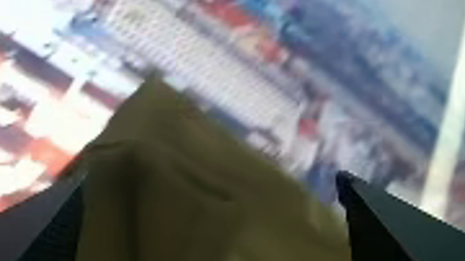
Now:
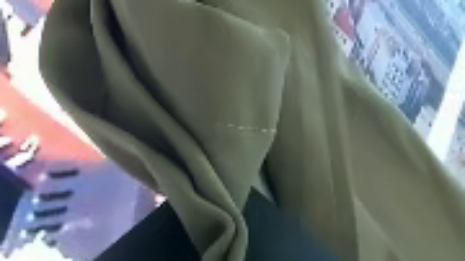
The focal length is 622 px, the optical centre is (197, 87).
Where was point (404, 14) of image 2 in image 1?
[358, 105]
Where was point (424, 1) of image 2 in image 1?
[378, 85]
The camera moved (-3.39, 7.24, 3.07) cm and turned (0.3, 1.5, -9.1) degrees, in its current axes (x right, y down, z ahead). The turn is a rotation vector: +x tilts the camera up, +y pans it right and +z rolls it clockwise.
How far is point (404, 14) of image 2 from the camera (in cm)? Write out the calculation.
Same point in image 1: (358, 105)
Lens distortion: small
Corrected for the turn = (358, 105) rotated by (-0.3, -1.5, 9.1) degrees = (336, 132)
Disparity in y = 132 - 14 = 118 px
Pixels from centre = 132 - 87 = 45 px
Depth = (focal length * move down - pixels from centre * move ahead) / disparity = (622 * 7.24 - 45 * 3.07) / 118 = (4503.28 - 138.15) / 118 = 4365.13 / 118 = 37.0 cm
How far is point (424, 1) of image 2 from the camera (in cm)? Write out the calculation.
Same point in image 1: (378, 85)
Lens distortion: small
Corrected for the turn = (378, 85) rotated by (-0.3, -1.5, 9.1) degrees = (358, 115)
Disparity in y = 115 - 1 = 114 px
Pixels from centre = 115 - 87 = 28 px
Depth = (focal length * move down - pixels from centre * move ahead) / disparity = (622 * 7.24 - 28 * 3.07) / 114 = (4503.28 - 85.96) / 114 = 4417.32 / 114 = 38.7 cm
